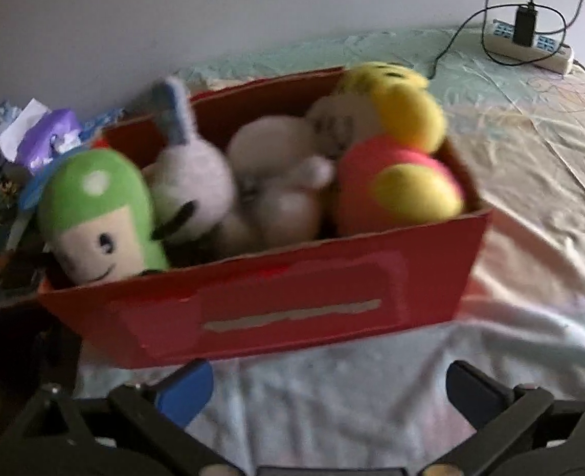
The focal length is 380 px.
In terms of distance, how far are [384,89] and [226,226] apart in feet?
0.454

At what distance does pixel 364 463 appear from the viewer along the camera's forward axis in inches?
8.94

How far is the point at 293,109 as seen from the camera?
335 mm

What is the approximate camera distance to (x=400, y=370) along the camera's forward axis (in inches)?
10.44

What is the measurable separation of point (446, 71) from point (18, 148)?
73.1cm

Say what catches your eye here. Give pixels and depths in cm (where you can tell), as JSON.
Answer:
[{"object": "red cardboard box", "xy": [301, 309], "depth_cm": 24.2}, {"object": "white power strip", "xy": [553, 59], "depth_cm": 48.8}, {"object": "pink shirt", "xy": [398, 156]}, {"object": "green-capped plush", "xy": [96, 217], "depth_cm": 19.6}]

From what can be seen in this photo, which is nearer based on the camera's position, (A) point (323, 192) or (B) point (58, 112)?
(A) point (323, 192)

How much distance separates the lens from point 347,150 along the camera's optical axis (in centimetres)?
25.7

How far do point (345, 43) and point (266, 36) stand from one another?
0.492 ft

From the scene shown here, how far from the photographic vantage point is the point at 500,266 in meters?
0.304

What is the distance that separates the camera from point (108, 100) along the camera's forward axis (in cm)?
72.0

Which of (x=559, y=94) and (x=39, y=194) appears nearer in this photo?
(x=559, y=94)

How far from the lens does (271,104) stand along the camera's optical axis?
0.329 meters

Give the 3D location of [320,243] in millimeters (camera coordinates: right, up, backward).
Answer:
(15, -3, -196)

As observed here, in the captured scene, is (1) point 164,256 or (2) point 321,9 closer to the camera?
(1) point 164,256

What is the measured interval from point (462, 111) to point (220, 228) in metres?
0.375

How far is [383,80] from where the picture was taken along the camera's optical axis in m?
0.239

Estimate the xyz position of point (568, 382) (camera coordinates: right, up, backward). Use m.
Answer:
(0.215, -0.111, -0.225)
